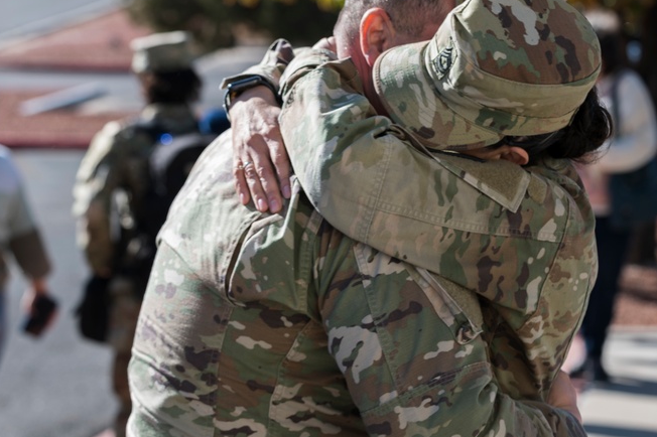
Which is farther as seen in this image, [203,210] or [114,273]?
[114,273]

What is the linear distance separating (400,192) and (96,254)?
2.99m

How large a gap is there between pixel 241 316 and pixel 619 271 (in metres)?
4.65

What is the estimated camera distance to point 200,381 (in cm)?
192

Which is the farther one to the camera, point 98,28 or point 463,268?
point 98,28

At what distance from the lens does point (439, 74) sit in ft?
5.68

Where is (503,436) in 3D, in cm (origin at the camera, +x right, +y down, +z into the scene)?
(26, 32, 177)

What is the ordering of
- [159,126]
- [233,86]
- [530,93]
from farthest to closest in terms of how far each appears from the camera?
[159,126] → [233,86] → [530,93]

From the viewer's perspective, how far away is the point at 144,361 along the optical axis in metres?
2.03

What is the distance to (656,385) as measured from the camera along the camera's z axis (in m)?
6.15

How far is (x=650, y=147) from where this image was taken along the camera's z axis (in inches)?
241

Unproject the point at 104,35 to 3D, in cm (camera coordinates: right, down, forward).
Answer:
(-558, -455, 2925)

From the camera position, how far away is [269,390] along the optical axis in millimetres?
1908

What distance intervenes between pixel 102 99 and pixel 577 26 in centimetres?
1830

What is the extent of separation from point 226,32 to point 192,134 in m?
17.5

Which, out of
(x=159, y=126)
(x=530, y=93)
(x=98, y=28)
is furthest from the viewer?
(x=98, y=28)

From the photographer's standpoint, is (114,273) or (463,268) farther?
(114,273)

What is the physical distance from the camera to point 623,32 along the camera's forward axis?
8656mm

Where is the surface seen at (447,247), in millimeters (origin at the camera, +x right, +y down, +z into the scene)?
(180, 43, 1794)

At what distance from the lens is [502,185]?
184 centimetres

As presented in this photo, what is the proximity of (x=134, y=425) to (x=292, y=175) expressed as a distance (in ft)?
1.72

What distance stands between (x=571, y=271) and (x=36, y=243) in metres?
3.50

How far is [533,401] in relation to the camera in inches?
76.0
